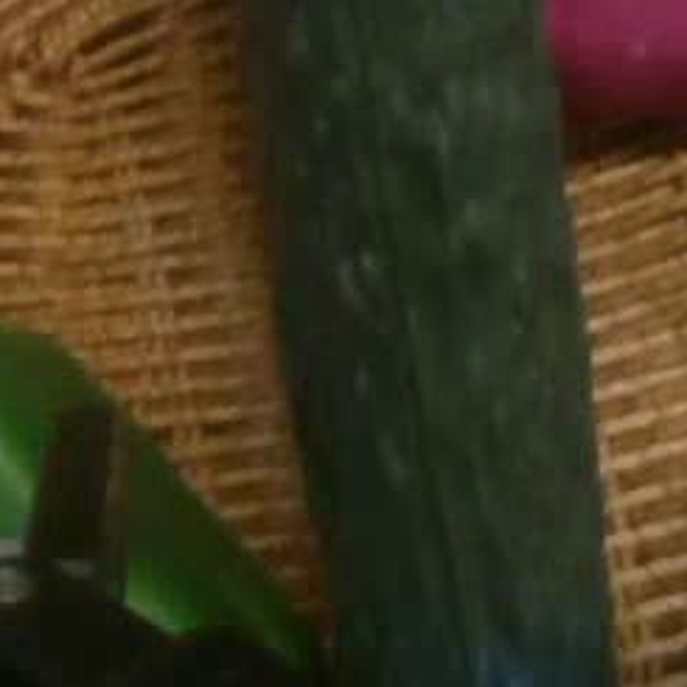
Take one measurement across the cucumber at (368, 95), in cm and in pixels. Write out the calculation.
Physical size ≈ 3.3 cm
Opposite edges: (262, 108), (551, 75)
Size in the image = sqrt((551 - 262)^2 + (108 - 75)^2) = 291 px
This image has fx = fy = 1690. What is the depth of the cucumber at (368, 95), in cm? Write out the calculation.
Depth = focal length * physical size / size in the image = 1690 * 3.3 / 291 = 19.2 cm
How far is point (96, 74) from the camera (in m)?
0.285
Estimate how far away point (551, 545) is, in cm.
19.4
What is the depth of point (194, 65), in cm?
28.0
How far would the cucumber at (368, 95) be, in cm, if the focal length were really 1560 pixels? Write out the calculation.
Depth = focal length * physical size / size in the image = 1560 * 3.3 / 291 = 17.7 cm
